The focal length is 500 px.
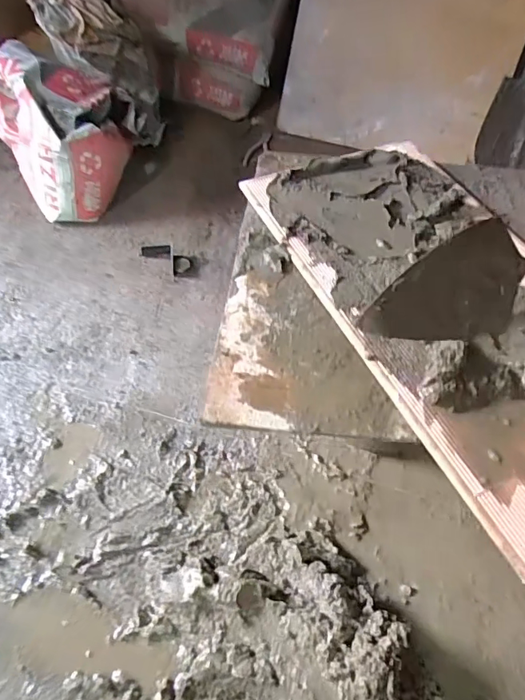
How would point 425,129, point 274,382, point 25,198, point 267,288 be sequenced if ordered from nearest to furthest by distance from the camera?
point 274,382, point 267,288, point 25,198, point 425,129

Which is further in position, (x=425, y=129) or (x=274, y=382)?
(x=425, y=129)

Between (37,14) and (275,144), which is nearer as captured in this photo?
(37,14)

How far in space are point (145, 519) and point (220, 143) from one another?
120.0 centimetres

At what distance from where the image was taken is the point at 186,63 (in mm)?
1393

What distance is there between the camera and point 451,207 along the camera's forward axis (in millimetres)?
732

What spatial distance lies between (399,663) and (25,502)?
0.592 metres

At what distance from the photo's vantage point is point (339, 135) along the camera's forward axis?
1.493 m

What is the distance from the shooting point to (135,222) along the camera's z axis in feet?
4.013

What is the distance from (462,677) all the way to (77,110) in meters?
1.281

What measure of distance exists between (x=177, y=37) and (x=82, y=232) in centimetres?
66.8

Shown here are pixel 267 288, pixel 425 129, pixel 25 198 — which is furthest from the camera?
pixel 425 129

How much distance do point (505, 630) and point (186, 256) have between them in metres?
0.934

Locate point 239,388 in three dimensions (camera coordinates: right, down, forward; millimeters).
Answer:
(-25, 42, 539)

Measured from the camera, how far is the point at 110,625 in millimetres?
684

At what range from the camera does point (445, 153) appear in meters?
1.405

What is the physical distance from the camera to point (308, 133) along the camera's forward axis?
149.6cm

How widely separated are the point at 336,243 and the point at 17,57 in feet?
3.056

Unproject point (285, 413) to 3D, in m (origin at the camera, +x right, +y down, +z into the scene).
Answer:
(0.024, 0.067, 0.522)

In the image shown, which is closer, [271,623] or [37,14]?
[271,623]

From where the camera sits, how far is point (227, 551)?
0.756 metres

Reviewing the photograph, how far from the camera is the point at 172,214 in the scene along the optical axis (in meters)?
1.242

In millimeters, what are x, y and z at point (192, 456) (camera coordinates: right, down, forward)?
(-120, 183, 850)
